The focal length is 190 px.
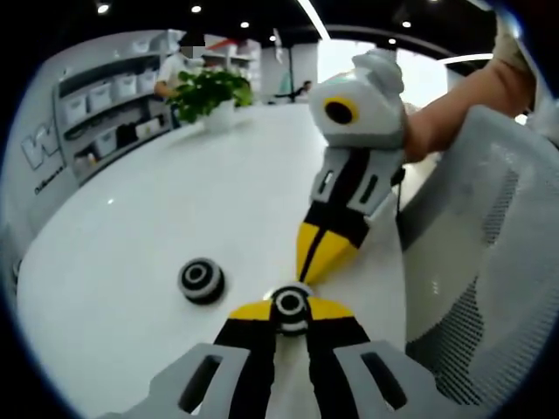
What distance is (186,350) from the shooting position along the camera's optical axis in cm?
10.3

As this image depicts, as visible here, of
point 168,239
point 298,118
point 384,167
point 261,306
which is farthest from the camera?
point 298,118

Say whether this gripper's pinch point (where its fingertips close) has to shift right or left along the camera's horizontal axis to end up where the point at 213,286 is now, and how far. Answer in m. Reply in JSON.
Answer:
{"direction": "left", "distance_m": 0.062}

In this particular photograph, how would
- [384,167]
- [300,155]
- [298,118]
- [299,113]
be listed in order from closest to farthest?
[384,167] < [300,155] < [298,118] < [299,113]

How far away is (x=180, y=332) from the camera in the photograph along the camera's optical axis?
116 mm

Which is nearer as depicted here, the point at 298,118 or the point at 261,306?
the point at 261,306

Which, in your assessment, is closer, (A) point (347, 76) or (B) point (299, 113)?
(A) point (347, 76)

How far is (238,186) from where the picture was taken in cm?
29.6

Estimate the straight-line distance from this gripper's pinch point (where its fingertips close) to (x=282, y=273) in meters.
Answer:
0.050

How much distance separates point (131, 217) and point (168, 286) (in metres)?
0.195

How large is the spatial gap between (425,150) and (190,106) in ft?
2.461

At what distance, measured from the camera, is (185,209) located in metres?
0.253

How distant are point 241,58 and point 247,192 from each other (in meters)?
3.855

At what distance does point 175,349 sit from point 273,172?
0.302 metres

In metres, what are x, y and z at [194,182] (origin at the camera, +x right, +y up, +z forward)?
(-0.176, 0.063, 0.325)

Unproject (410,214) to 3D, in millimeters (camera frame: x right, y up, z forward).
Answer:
(161, 0, 201)

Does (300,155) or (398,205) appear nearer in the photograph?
(398,205)

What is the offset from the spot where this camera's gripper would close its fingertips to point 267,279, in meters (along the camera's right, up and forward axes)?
(-0.020, 0.000, 0.045)

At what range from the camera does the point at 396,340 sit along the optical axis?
0.102 metres

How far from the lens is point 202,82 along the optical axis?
51.9 cm

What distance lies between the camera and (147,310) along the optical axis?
0.415ft

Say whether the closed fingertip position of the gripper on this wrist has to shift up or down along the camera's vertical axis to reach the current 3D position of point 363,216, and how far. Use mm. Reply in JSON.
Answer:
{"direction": "up", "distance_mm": 57}

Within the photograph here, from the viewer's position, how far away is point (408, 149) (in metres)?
0.147

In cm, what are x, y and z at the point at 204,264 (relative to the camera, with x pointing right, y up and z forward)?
(-7.2, -4.5, 15.1)

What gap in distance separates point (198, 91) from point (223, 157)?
384mm

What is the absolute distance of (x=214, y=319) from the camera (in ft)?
0.422

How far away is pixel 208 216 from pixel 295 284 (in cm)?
16.1
